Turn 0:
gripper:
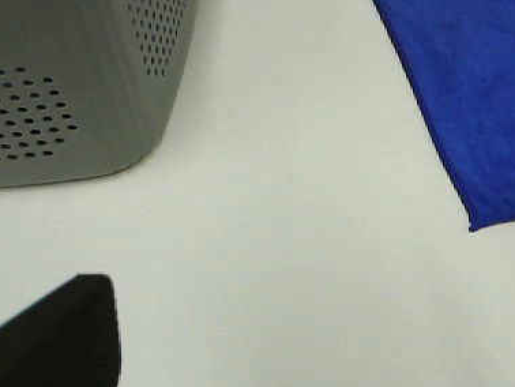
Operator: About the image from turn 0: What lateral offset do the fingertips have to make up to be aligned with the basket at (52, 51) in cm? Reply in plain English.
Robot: About 15.7 centimetres to the left, I think.
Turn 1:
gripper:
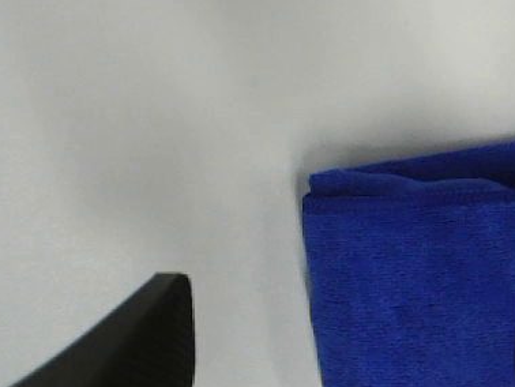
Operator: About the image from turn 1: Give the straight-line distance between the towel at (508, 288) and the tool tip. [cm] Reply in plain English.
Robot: My estimate: 15.8 centimetres.
